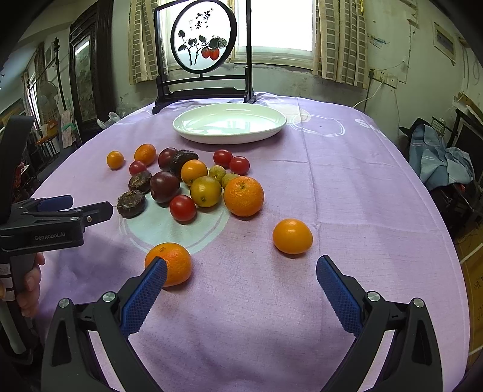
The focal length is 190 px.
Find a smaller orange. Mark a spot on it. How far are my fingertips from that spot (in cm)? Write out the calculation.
Where the fingertips would meet: pixel (244, 256), depth ≈ 12.9 cm
Smaller orange: pixel (292, 236), depth ≈ 16.2 cm
Forward = object depth − fingertip depth = 16.2 − 12.9 = 3.3 cm
Right of the fingertips ≈ 4.4 cm
Down from the fingertips ≈ -0.9 cm
Total distance = √(forward² + right² + down²) = √(3.3² + 4.4² + (-0.9)²) = 5.6 cm
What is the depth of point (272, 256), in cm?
17.4
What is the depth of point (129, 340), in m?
0.107
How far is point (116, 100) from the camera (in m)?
1.222
